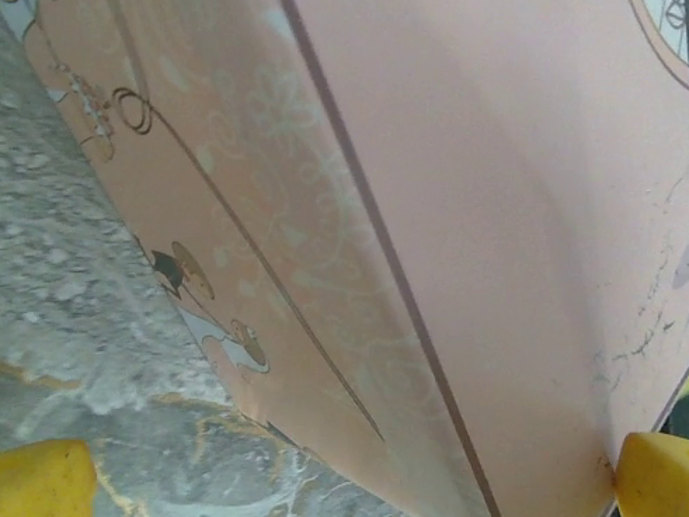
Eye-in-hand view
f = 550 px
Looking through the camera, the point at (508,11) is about 7.8 cm away.
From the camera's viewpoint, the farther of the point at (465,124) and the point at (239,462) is the point at (239,462).
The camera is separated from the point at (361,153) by 6.2 cm.
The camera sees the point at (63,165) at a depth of 11.4 cm.
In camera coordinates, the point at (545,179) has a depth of 8.3 cm.
